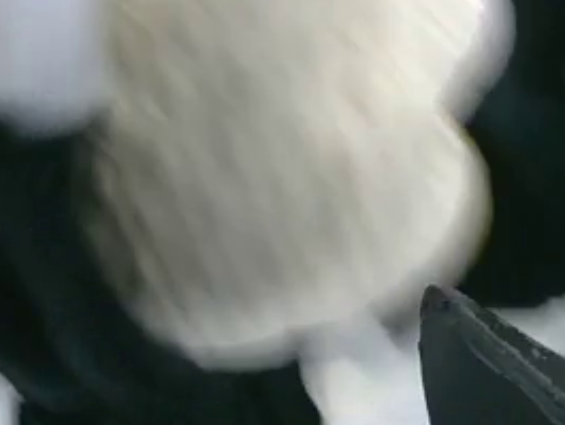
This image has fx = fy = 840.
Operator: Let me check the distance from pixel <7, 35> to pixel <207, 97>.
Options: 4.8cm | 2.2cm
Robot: 4.8cm
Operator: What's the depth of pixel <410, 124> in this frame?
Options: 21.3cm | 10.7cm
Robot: 21.3cm
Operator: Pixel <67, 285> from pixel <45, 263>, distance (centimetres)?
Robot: 0.7cm
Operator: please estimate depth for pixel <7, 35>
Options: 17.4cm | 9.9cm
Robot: 17.4cm
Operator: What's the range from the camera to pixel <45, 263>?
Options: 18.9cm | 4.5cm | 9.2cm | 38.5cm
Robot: 18.9cm
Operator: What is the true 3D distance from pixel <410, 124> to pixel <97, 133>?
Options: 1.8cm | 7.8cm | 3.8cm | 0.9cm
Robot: 7.8cm
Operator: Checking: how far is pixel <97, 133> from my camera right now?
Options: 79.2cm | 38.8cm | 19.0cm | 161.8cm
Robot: 19.0cm
